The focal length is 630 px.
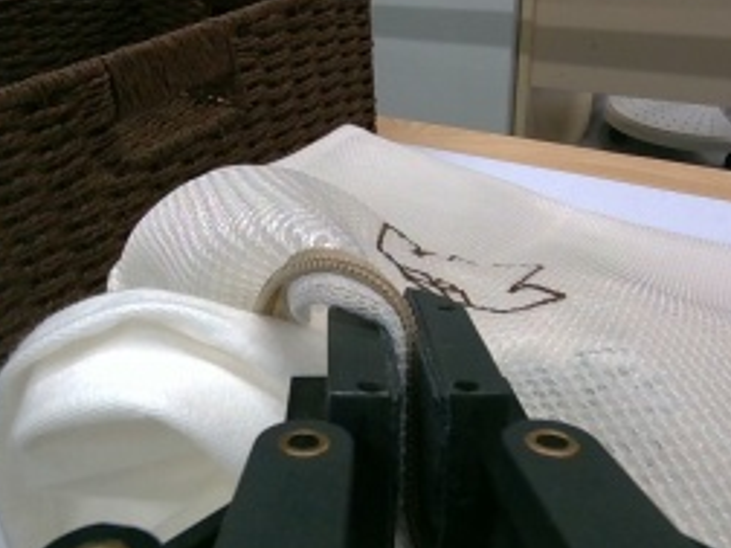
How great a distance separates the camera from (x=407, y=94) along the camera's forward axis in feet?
5.199

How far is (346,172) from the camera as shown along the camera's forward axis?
0.372m

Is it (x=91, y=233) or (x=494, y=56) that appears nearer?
(x=91, y=233)

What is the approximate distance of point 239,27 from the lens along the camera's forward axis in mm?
348

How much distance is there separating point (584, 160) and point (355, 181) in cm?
18.5

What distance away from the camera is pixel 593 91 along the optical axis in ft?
4.500

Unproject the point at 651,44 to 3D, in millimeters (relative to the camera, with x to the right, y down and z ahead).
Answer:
(558, -447, 1275)

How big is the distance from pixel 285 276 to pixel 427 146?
0.379m

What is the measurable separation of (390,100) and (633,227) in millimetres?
1346

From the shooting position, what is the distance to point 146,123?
0.378m

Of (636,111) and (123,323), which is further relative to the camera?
(636,111)

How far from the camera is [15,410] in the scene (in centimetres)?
10.6

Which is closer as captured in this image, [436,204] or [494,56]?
[436,204]

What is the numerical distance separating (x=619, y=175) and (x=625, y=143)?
4.992 ft

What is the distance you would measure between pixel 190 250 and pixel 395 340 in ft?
0.216

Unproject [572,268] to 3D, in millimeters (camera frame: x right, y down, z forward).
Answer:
(101, -3, 312)

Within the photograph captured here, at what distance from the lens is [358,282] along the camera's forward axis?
4.18 inches

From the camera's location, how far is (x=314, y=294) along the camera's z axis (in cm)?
11.0

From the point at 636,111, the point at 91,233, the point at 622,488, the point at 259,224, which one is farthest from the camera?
the point at 636,111

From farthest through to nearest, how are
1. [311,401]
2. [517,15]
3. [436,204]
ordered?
[517,15] → [436,204] → [311,401]

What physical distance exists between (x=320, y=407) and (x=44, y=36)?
531 millimetres

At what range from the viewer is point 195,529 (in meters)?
0.065

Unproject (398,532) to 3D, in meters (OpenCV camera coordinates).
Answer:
(0.005, 0.036, 0.086)
